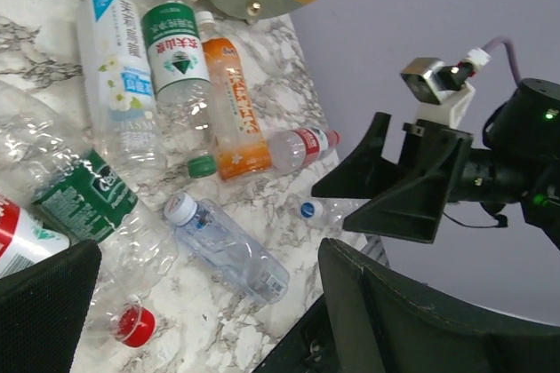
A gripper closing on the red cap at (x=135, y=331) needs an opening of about 29 mm.
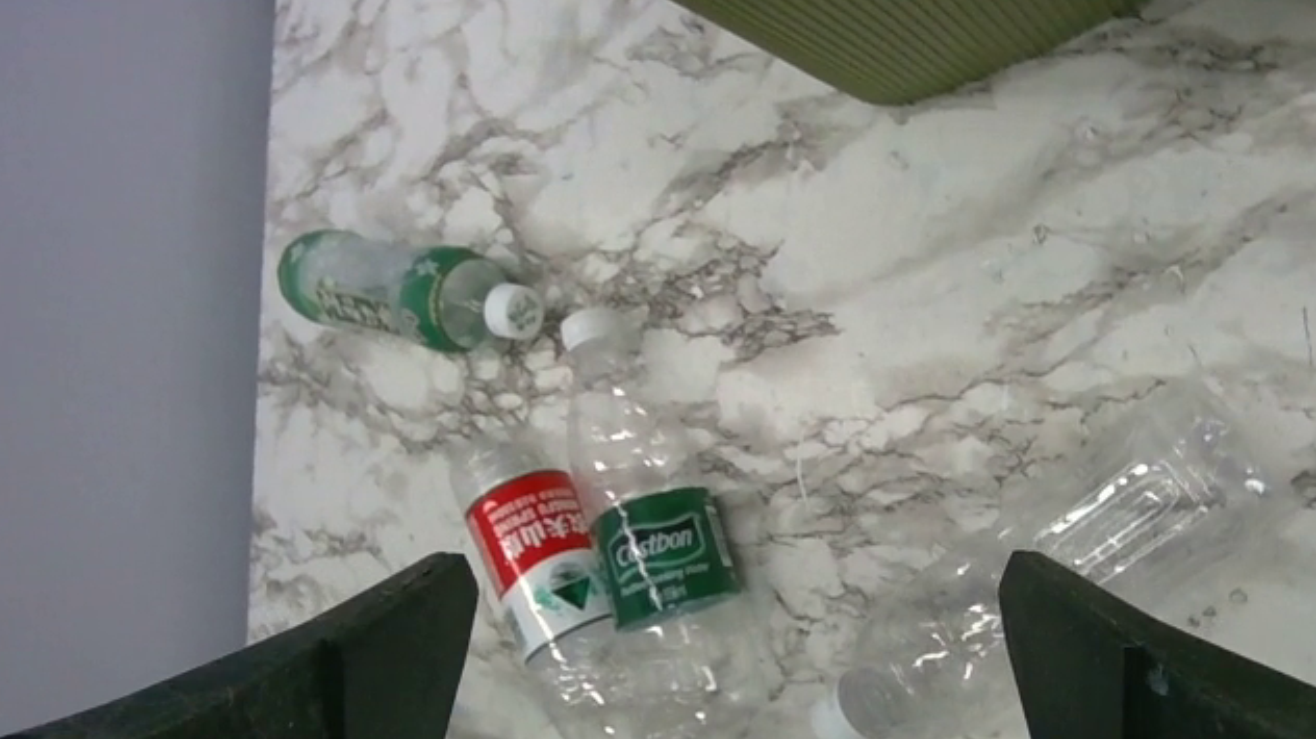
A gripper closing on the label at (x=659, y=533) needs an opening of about 59 mm.
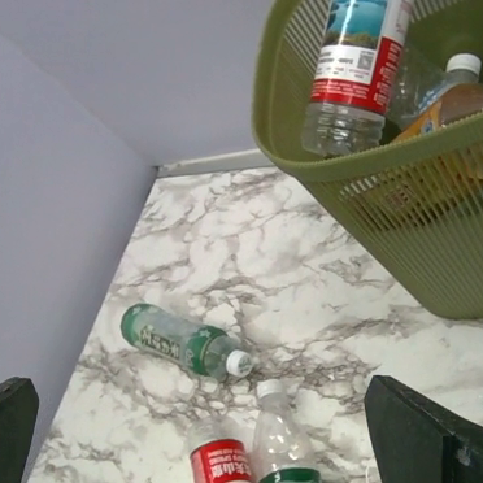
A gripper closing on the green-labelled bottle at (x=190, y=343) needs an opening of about 58 mm.
